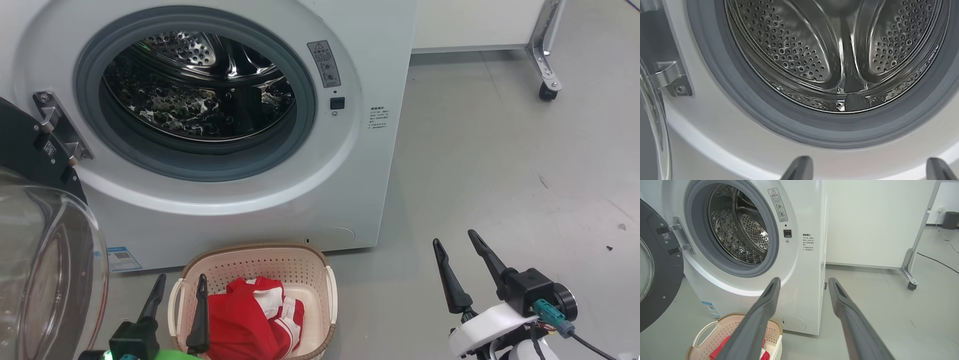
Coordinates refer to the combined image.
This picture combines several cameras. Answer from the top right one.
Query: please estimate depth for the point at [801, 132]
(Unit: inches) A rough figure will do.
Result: 15 inches.
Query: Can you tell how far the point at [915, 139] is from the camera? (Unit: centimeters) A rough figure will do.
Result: About 38 centimeters from the camera.
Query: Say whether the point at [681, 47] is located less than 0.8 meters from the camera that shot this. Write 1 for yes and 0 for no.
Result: 1
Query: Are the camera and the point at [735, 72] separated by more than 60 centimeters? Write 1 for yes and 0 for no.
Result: 0
